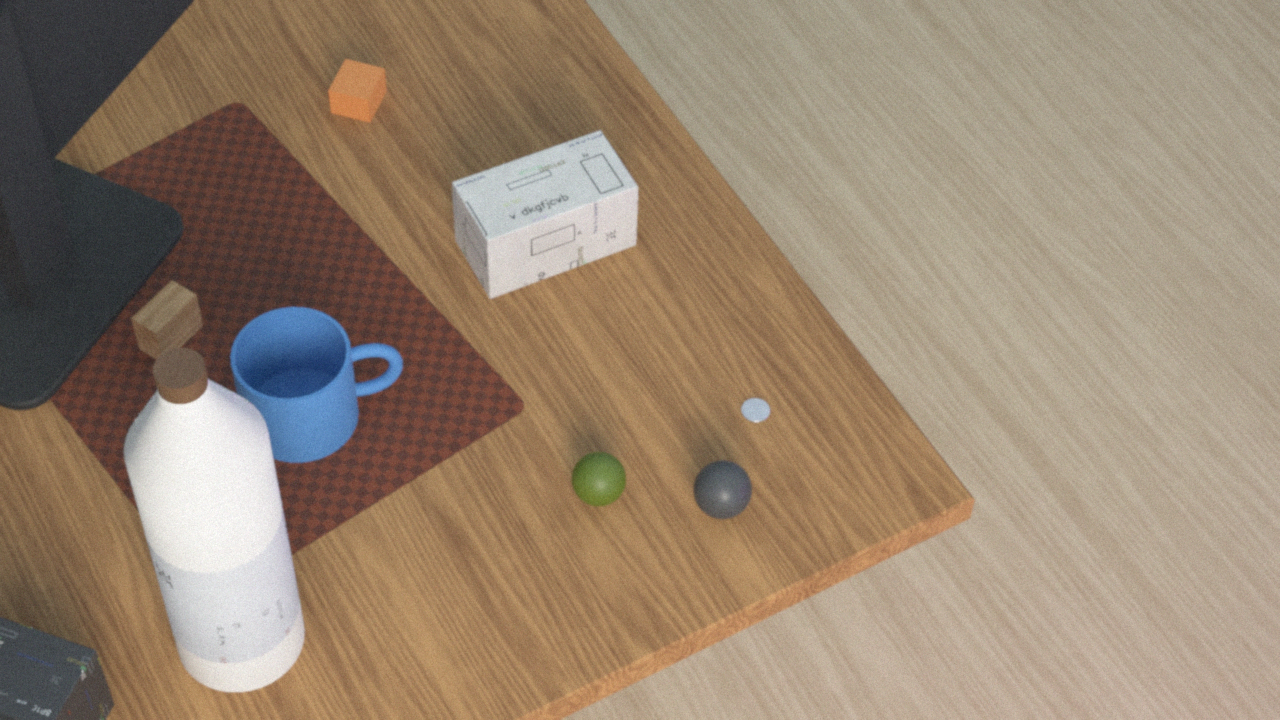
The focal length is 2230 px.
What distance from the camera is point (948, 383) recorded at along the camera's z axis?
276.0 cm

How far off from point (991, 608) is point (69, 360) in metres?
1.248

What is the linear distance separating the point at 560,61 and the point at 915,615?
36.93 inches

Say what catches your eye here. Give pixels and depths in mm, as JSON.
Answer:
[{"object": "mug", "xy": [301, 368], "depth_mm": 1690}, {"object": "ball", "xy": [598, 479], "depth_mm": 1598}]

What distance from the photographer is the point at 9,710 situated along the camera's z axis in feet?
4.694

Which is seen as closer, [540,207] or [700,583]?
[700,583]

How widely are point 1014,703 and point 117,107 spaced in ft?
4.000

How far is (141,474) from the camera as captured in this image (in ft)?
4.416

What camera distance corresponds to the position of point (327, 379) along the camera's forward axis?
1685 millimetres

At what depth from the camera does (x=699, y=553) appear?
160.5cm

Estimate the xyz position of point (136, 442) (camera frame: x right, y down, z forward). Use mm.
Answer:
(-304, 50, 1348)

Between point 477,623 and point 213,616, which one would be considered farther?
point 477,623

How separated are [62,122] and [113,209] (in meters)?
0.101

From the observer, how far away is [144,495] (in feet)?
4.441

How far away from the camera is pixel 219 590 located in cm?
142.2

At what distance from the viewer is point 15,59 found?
5.109 ft

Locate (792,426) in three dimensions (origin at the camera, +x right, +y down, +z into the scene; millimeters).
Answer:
(114, 50, 1675)

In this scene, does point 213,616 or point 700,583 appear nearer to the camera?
point 213,616
